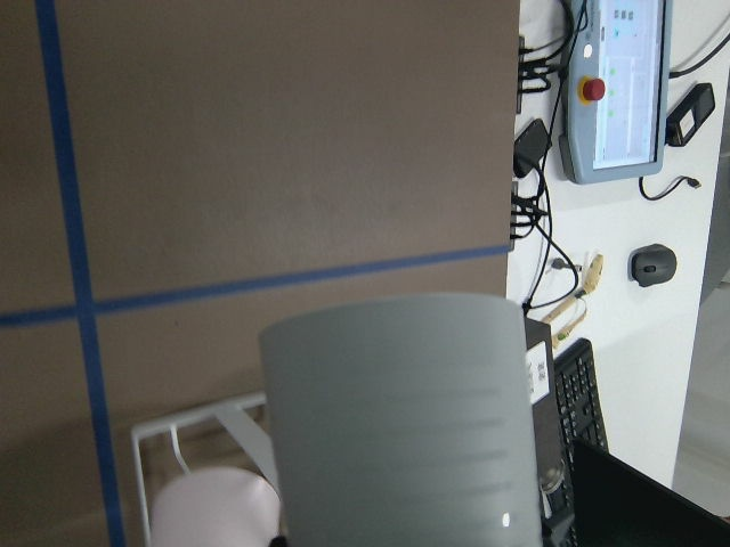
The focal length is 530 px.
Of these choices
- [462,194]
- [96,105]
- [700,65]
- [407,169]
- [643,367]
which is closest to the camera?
[96,105]

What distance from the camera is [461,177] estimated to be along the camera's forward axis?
50.0cm

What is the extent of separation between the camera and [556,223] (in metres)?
0.76

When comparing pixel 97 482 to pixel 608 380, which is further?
pixel 608 380

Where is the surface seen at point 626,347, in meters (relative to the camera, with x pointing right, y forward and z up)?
(0.460, 0.931, -0.133)

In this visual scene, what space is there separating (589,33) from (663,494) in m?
0.56

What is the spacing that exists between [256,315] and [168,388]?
81 millimetres

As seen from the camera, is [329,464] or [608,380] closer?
[329,464]

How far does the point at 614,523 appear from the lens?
63.2cm

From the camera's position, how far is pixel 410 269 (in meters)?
0.49

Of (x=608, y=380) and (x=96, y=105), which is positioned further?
(x=608, y=380)

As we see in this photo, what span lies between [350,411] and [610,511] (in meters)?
0.65

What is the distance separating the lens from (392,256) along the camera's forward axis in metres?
0.47

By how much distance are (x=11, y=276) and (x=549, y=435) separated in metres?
0.67

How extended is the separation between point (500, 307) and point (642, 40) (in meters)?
0.79

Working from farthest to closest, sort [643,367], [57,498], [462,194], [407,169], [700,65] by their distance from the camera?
1. [643,367]
2. [700,65]
3. [462,194]
4. [407,169]
5. [57,498]

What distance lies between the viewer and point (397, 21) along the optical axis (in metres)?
0.43

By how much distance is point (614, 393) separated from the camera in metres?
0.94

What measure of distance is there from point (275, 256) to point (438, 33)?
24.0cm

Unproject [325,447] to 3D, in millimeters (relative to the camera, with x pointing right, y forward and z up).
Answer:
(-9, 117, -39)

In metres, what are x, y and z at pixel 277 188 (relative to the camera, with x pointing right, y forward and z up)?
(-0.067, 0.399, 0.063)

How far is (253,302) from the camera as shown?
40.6 centimetres

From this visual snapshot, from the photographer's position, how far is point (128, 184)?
1.118ft
